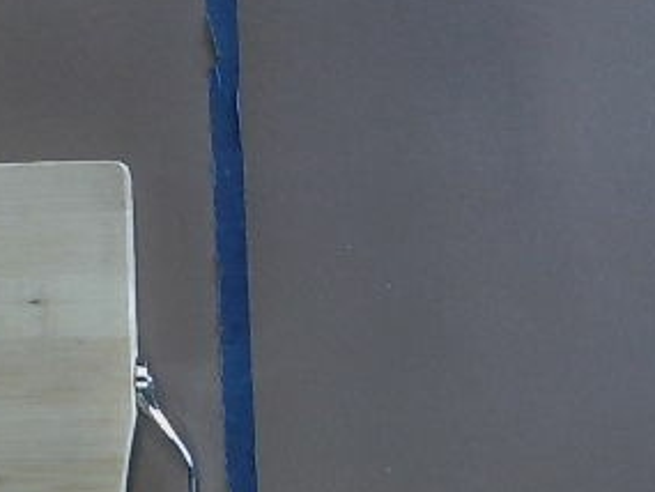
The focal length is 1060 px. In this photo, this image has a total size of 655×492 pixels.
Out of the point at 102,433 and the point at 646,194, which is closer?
the point at 102,433

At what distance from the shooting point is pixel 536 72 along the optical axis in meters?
0.349

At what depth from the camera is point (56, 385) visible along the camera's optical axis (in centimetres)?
32.4

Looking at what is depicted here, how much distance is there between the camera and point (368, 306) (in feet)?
1.134

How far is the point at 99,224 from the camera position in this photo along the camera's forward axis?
0.327 m

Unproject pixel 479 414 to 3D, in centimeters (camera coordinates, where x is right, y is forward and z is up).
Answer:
(4.8, 34.9, -5.4)

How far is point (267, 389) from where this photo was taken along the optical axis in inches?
13.51

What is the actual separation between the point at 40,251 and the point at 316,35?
112 millimetres

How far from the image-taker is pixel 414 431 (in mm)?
347

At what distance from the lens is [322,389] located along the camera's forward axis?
1.131 feet

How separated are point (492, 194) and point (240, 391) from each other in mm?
103

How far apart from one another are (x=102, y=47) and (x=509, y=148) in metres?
0.134

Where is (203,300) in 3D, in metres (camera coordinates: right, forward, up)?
(-0.040, 0.341, -0.017)

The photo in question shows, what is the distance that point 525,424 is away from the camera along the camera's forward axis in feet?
1.148

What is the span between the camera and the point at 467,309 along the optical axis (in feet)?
1.142

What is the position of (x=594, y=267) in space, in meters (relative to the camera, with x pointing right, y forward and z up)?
(0.084, 0.351, -0.007)

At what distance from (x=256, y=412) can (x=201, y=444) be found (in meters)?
0.021

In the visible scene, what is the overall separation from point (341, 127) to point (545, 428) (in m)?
0.116

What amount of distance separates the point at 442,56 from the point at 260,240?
0.082 meters

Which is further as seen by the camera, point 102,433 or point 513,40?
point 513,40
